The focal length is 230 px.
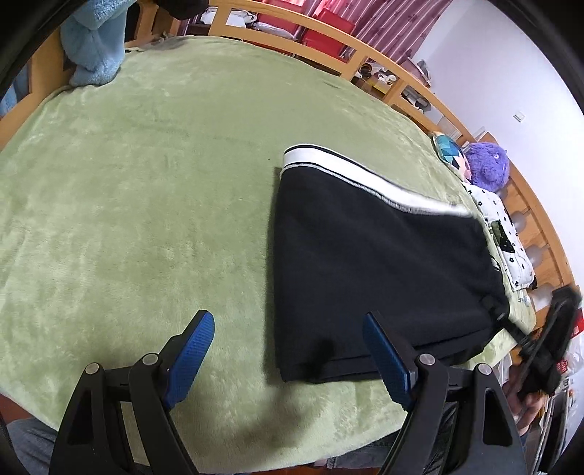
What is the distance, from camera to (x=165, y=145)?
0.771 feet

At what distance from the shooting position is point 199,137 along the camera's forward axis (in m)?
0.265

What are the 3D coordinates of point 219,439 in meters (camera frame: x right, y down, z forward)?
(-0.050, 0.138, 0.119)

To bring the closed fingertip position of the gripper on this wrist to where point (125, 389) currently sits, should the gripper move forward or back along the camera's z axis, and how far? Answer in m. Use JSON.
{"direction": "back", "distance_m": 0.077}

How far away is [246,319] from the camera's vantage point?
174mm

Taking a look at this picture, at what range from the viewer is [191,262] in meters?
0.178

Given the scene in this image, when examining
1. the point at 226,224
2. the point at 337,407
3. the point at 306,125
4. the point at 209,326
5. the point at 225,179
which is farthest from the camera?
the point at 306,125

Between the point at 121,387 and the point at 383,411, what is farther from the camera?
the point at 383,411

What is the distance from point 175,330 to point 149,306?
0.092ft

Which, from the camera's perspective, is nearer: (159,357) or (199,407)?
(159,357)

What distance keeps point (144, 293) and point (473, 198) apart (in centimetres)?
134.8

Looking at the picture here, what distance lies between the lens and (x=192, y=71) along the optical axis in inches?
15.20

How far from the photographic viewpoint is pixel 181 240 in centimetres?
18.4

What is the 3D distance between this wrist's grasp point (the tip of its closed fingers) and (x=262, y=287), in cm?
6.7

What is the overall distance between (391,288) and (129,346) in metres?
0.241

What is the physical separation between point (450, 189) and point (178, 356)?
910 mm

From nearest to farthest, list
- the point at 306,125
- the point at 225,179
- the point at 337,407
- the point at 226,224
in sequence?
the point at 337,407
the point at 226,224
the point at 225,179
the point at 306,125

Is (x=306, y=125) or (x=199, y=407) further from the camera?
(x=306, y=125)

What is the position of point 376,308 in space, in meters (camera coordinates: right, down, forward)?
(0.081, 0.050, 0.192)

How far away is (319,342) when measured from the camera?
159 millimetres

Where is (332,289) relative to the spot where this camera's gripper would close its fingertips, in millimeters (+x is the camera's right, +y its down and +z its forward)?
(38, -4, 57)

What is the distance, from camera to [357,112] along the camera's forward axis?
611 millimetres

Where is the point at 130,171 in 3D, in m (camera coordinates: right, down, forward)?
(-0.178, -0.092, 0.197)

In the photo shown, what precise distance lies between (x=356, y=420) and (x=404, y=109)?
135.9 centimetres

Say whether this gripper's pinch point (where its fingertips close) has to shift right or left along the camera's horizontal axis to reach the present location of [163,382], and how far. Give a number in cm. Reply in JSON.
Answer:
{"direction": "left", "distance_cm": 4.4}

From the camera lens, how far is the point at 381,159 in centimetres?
47.6

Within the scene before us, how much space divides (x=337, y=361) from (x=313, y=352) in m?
0.022
